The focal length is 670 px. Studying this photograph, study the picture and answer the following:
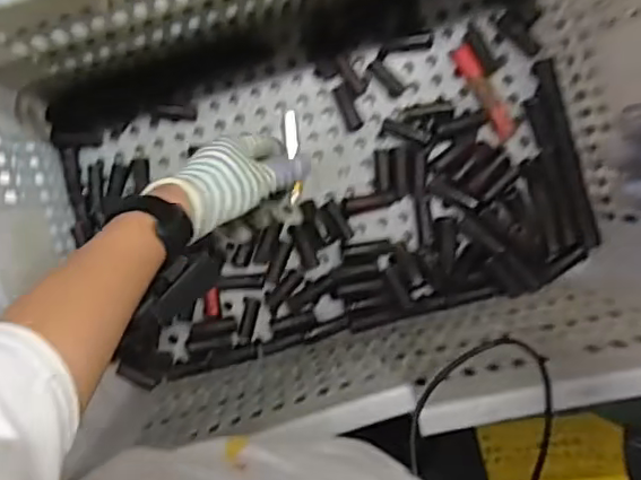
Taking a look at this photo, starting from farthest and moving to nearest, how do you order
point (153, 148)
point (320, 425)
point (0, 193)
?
point (153, 148), point (0, 193), point (320, 425)

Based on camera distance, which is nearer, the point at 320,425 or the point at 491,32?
the point at 320,425

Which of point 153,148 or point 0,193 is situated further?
point 153,148

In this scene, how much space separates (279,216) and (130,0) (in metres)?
0.28

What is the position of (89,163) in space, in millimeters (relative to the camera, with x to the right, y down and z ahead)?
(-240, -80, 666)

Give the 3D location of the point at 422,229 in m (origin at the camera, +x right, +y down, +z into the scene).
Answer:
(0.093, -0.010, 0.696)

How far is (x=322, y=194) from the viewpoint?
2.265ft

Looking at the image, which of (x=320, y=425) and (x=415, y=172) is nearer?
(x=320, y=425)

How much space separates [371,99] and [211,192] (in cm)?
25.4

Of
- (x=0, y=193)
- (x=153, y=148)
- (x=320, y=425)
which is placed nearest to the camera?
(x=320, y=425)

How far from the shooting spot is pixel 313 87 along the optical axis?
68.3 cm

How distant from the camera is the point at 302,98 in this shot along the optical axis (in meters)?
0.69

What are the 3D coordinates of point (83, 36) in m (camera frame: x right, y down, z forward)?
(-0.184, -0.158, 0.495)

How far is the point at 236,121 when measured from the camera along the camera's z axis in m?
0.68

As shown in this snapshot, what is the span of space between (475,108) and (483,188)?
77 millimetres

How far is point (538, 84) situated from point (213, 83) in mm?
313

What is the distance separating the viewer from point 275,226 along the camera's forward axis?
682 millimetres

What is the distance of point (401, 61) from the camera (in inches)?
27.33

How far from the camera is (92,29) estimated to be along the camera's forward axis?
49.0 cm

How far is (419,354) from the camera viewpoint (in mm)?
564

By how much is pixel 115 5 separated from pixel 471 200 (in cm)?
38.8

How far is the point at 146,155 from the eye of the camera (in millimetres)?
671

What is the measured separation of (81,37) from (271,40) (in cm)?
22.0
